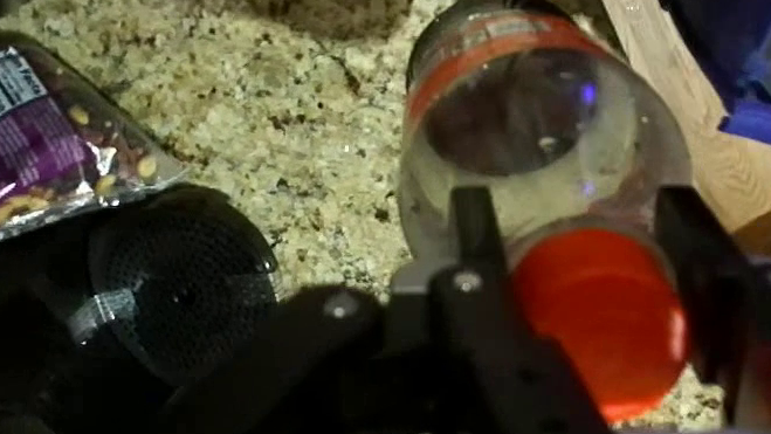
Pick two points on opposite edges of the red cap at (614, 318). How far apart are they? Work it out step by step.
Real size ≈ 3.1 cm
Edge pixels: (550, 237), (670, 388)
Apparent size = √((670 − 550)² + (388 − 237)²) = 193 px
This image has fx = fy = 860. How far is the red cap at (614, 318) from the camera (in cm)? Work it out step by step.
Depth = focal length × real size / apparent size = 860 × 3.1 / 193 = 13.8 cm
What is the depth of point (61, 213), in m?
0.48
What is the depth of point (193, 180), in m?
0.54
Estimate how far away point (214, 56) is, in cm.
51.2
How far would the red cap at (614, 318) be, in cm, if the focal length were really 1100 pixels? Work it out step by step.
Depth = focal length × real size / apparent size = 1100 × 3.1 / 193 = 17.7 cm
